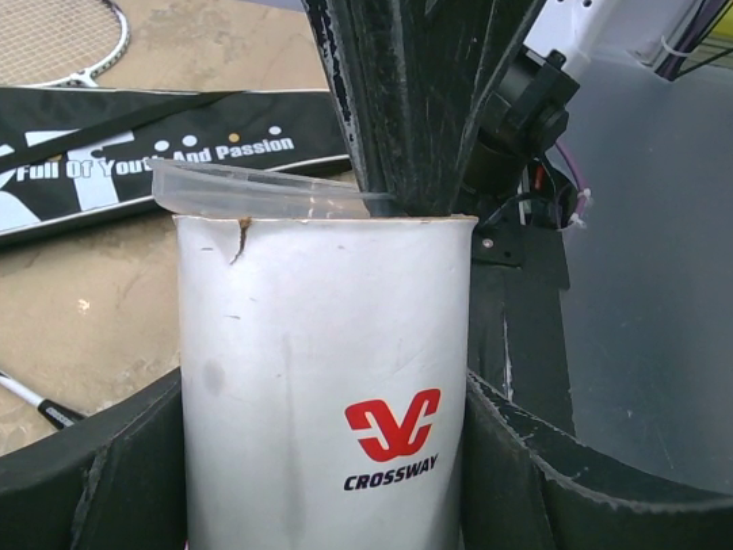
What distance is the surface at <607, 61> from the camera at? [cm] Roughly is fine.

68 centimeters

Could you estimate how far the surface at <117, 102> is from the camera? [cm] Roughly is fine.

48 centimeters

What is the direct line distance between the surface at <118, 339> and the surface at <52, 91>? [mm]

255 millimeters

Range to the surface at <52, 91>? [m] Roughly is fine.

0.47 meters

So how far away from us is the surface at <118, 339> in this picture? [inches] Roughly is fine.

15 inches

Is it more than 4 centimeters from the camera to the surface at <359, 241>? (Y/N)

Y

